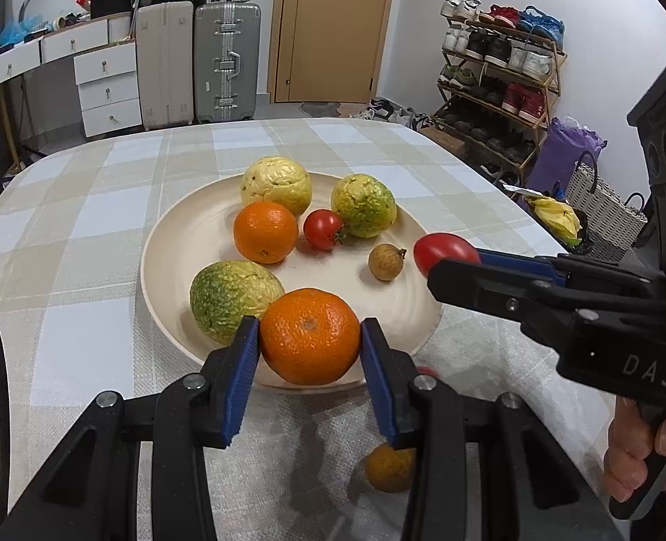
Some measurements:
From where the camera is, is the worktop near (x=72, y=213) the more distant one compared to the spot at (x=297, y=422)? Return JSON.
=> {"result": true}
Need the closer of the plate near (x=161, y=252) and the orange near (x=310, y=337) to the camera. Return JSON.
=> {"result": "orange"}
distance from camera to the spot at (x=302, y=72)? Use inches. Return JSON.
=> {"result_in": 72.4}
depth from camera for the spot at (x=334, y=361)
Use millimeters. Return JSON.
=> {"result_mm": 106}
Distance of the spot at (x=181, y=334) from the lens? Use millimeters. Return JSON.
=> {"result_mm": 138}
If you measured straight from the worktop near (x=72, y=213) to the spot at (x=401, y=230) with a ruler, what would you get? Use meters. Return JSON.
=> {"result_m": 0.306}
